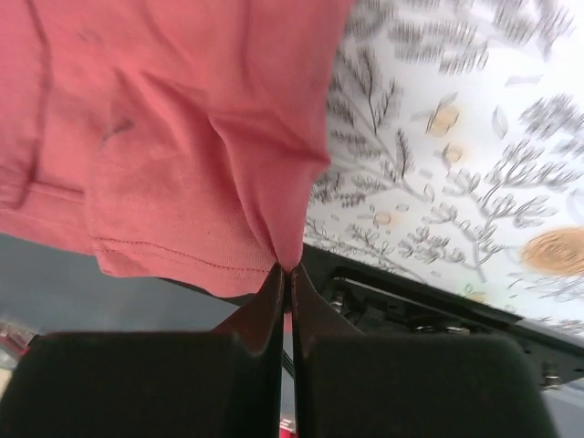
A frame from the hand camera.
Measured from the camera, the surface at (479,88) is 0.140 metres away.
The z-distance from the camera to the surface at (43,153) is 0.215 metres.
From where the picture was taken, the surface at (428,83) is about 0.144 metres away.
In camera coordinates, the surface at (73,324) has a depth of 0.497 metres.
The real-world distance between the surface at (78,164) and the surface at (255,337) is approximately 0.193 metres.
